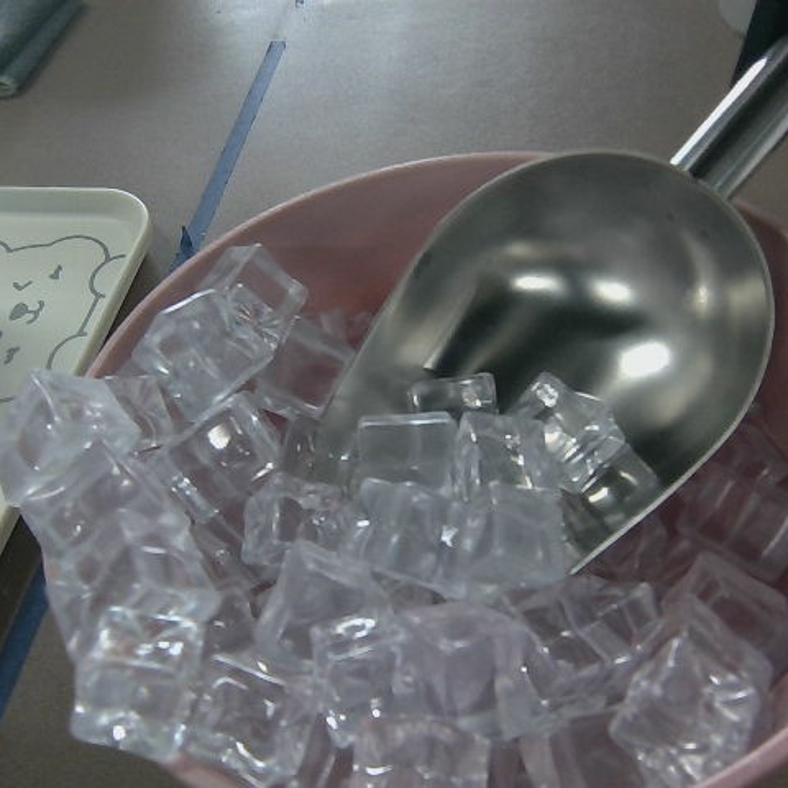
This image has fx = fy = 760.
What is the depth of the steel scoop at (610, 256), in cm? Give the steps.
Real size ≈ 8.6 cm
Edges: (485, 186), (769, 347)
Apparent size = √((769 - 485)² + (347 - 186)²) = 326 px
Depth = focal length · real size / apparent size = 760 · 8.6 / 326 = 20.0 cm
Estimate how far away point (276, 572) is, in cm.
17.0
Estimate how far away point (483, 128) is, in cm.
42.0
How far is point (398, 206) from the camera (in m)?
0.256
